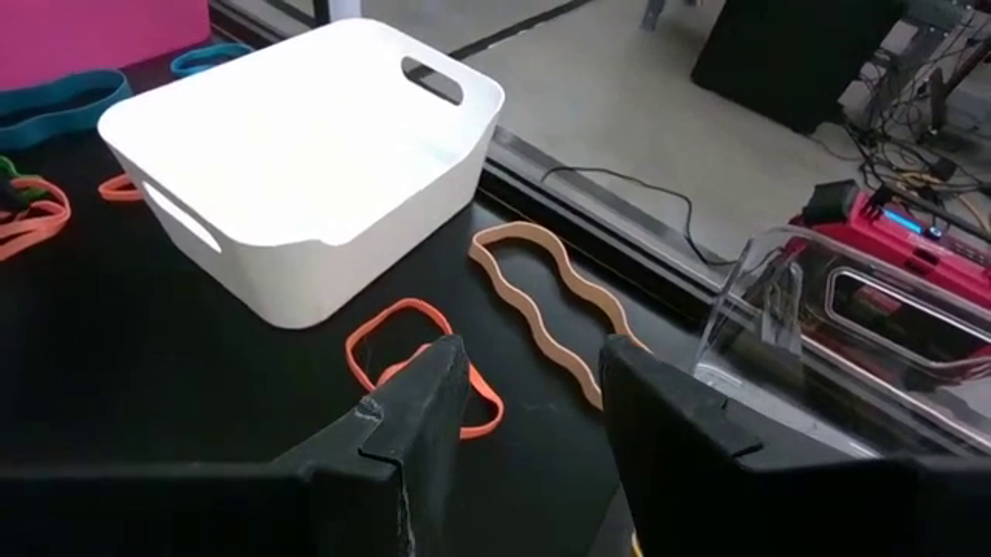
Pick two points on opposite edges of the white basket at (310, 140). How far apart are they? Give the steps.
Actual span ≈ 15.1 cm
Edge pixels: (248, 54), (407, 251)
Span in pixels = √((407 − 248)² + (251 − 54)²) = 253 px
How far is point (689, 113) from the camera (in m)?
2.179
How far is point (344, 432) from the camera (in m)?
0.064
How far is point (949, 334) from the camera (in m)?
0.232
